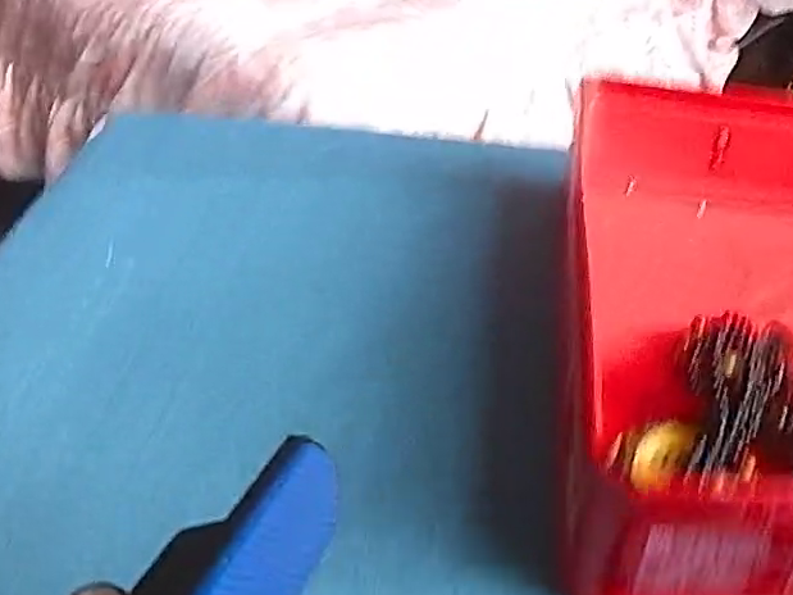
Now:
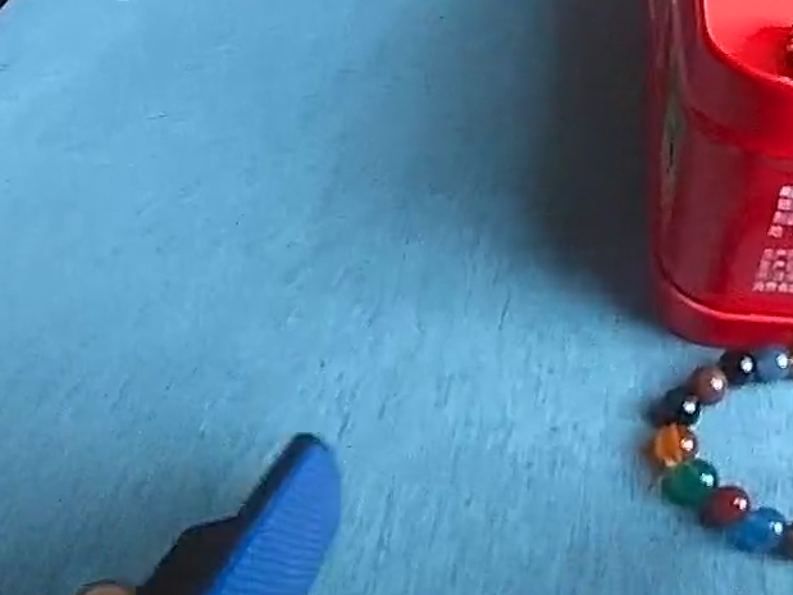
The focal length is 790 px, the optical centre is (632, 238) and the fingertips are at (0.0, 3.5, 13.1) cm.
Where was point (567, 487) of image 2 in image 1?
out of view
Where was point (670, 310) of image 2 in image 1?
[573, 594]
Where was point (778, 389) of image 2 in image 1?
out of view
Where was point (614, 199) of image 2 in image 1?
[529, 494]
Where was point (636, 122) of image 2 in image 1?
[551, 412]
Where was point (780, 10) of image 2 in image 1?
[669, 315]
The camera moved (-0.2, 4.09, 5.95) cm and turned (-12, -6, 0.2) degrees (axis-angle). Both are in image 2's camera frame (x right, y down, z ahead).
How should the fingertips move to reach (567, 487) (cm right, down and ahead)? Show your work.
In image 1: out of view, so can't triangulate
Estimated depth ~ 13.9 cm
Right of the camera ~ -1.2 cm
Down from the camera ~ 4.6 cm
Offset = (right, down, depth) - fingertips = (-1.2, 4.6, 13.9) - (0.0, 3.5, 13.1) = (-1.2, 1.1, 0.8) cm
Between the fingers? maybe
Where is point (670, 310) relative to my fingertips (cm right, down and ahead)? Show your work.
In image 1: (573, 594)
Lens distortion: too large to triangulate
Estimated depth ~ 16.1 cm
Right of the camera = (x - centre x) * depth / focal length = (670 - 632) * 16.1 / 790 = 0.8 cm
Down from the camera = (y - centre y) * depth / focal length = (310 - 238) * 16.1 / 790 = 1.5 cm
Offset = (right, down, depth) - fingertips = (0.8, 1.5, 16.1) - (0.0, 3.5, 13.1) = (0.8, -2.0, 3.0) cm
Between the fingers? no
